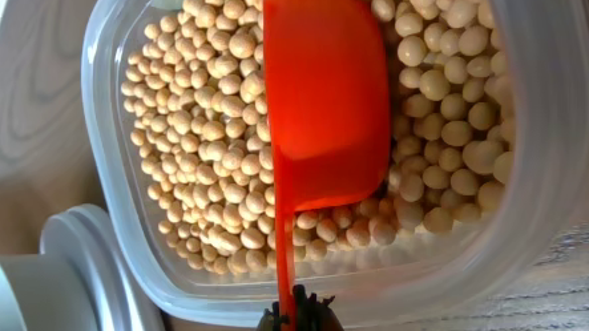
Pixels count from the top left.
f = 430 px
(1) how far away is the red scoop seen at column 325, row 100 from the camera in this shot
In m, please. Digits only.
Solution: 0.107
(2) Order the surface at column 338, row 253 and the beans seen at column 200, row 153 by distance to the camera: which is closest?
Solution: surface at column 338, row 253
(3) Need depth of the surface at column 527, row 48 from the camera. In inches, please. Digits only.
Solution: 2.6
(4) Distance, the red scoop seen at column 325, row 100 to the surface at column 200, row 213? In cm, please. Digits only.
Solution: 7.5
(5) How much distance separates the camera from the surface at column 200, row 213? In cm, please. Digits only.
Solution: 15.9
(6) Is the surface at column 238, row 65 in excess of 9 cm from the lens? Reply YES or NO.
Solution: YES
